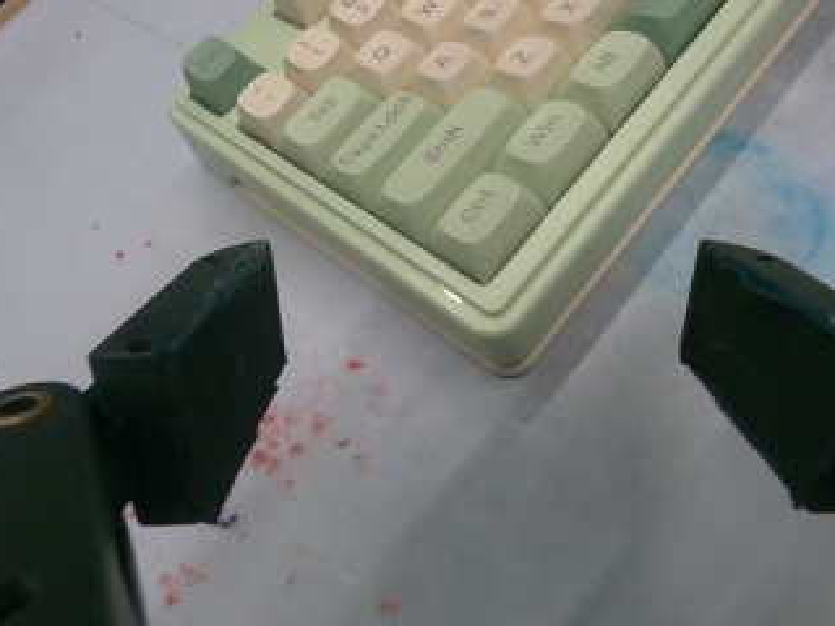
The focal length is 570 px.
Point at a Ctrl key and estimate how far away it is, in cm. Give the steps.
Position in the image: (486, 225)
Opposite edges: (453, 265), (518, 184)
Apparent size = sqrt((518 - 453)^2 + (265 - 184)^2) = 104 px
Physical size: about 2.2 cm
Depth = focal length * physical size / apparent size = 570 * 2.2 / 104 = 12.1 cm
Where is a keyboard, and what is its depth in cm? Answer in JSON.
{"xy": [468, 136], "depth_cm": 13.1}
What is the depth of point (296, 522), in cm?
13.4
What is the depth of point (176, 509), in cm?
7.6
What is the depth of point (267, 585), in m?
0.129
